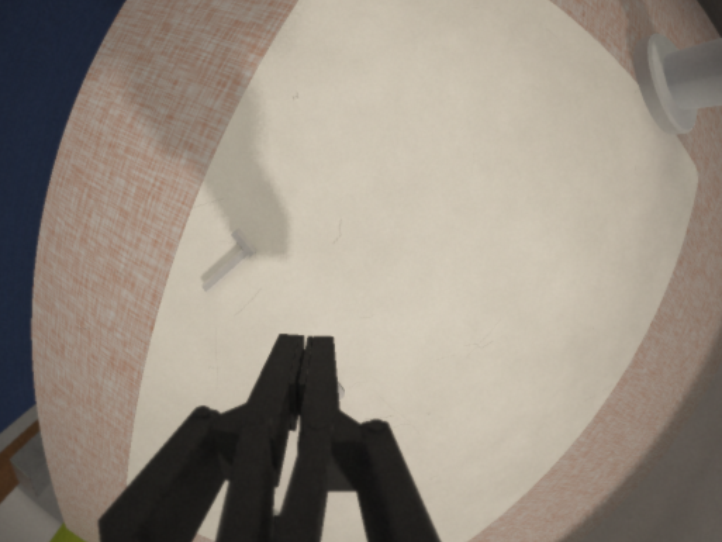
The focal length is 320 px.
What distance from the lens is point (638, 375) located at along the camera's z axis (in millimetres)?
231

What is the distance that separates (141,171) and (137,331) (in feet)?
0.358

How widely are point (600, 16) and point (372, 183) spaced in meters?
0.244

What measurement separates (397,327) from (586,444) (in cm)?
27.3

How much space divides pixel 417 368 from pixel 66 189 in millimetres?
273

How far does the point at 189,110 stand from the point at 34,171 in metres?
0.450

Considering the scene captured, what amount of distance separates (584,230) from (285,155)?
203 millimetres

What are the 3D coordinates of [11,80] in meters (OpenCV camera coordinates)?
(-0.450, -0.238, 0.172)

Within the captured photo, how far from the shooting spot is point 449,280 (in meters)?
0.185

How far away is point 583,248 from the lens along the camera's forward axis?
0.616 feet

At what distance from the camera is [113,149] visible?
0.485 feet

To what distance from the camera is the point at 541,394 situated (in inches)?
8.52

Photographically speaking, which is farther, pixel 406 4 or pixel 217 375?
pixel 217 375

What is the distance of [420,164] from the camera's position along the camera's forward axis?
0.545 ft

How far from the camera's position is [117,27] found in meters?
0.124

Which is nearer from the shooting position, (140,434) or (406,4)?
(406,4)

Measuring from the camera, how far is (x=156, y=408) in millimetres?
196

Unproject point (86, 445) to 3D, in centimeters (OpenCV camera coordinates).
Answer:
(-27.6, 19.3, 20.9)

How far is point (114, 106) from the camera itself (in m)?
0.140

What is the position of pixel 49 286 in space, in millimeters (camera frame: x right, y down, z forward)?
(-243, 19, 166)
